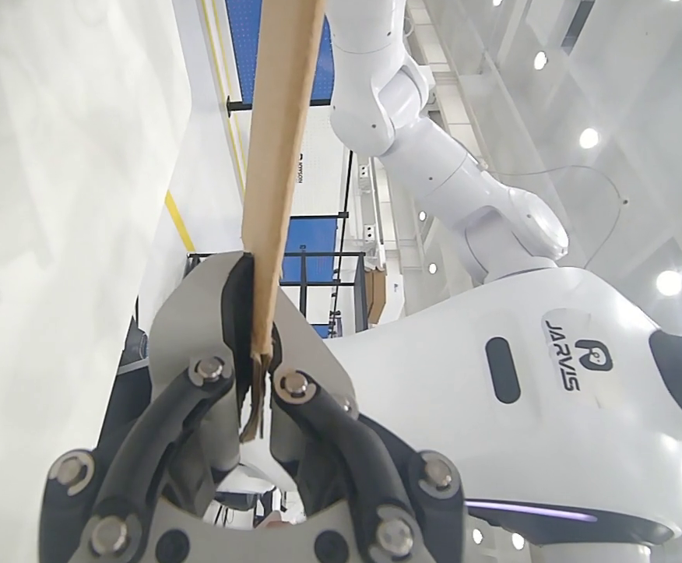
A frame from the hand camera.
Query: The carton located at (x=287, y=102) — depth? In centimetres, please. Roughly is fine. Say it as you would aloud.
Result: nine centimetres
Query: What's the z-distance of the point at (x=626, y=358) from the camera? In centimetres, please. Roughly is fine. Say it as you would aloud.
Result: forty centimetres
Query: Estimate the distance from the camera to the point at (x=168, y=283). In centimetres, please. Roughly is fine. Say it as you would aloud.
Result: one hundred ninety-five centimetres
Query: I need to know which is nearer the camera, the point at (x=434, y=187) or the point at (x=651, y=117).
Result: the point at (x=434, y=187)
Query: Which is nearest the camera out of the point at (x=609, y=554) and the point at (x=411, y=175)?
Result: the point at (x=609, y=554)
Query: distance camera the point at (x=608, y=456)
In centimetres, please. Roughly is fine. Say it as you would aloud.
Result: thirty-seven centimetres
Query: Estimate how far the point at (x=609, y=554) lies from the carton located at (x=287, y=102) in the physical scene. In centimetres, please. Roughly is fine. Say it as you would aloud.
Result: fifty centimetres
Query: How far does the point at (x=651, y=117) sit from the point at (x=411, y=175)? In centimetres, please. Roughly is fine. Say it as you would aloud.
Result: four hundred thirty-two centimetres
